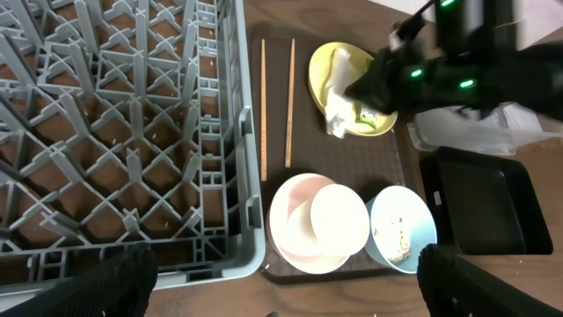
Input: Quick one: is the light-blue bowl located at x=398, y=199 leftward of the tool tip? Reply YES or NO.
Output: NO
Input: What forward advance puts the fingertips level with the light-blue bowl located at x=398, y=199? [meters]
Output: 0.295
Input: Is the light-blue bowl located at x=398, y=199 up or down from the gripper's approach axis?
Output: down
